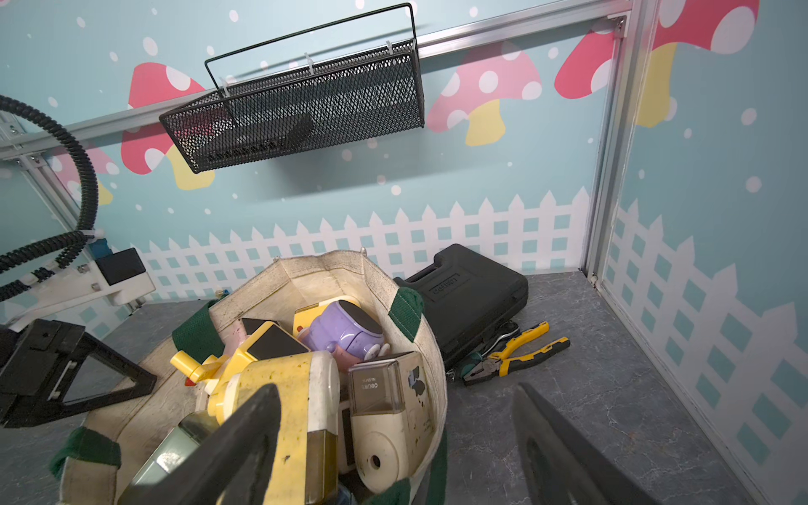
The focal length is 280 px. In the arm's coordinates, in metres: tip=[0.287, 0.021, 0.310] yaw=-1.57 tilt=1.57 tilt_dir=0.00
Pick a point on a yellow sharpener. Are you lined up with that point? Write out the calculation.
Yellow sharpener: at (288, 393)
Where the gripper would land if it went straight down: below the picture
Error right in the picture ≈ -0.083 m
Error up in the picture ≈ 0.061 m
Picture right, in the arm's axes = (cos(yaw), sin(yaw)) = (cos(-1.57), sin(-1.57)) = (0.001, -1.000)
Picture up, in the arm's axes = (-sin(yaw), cos(yaw)) = (1.000, 0.001)
Move = error right × picture right + error up × picture up = -0.083 × (0.001, -1.000) + 0.061 × (1.000, 0.001) = (0.061, 0.083) m
Goal = tip + move = (0.287, 0.021) + (0.061, 0.083) = (0.348, 0.104) m
Length of the move = √(0.061² + 0.083²) = 0.103 m
Lined up (within 0.02 m)? 0.103 ≥ 0.02, so no
